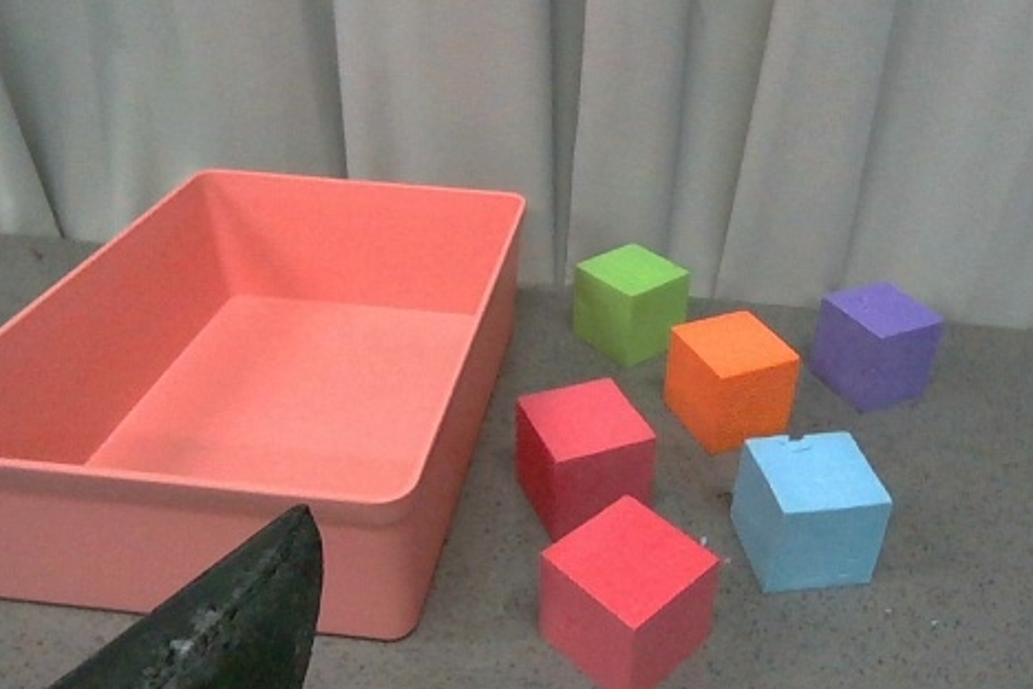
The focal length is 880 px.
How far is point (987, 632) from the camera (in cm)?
45.2
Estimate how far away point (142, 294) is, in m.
0.57
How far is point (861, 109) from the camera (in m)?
0.63
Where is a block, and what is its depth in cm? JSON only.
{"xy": [630, 586], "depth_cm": 39.0}
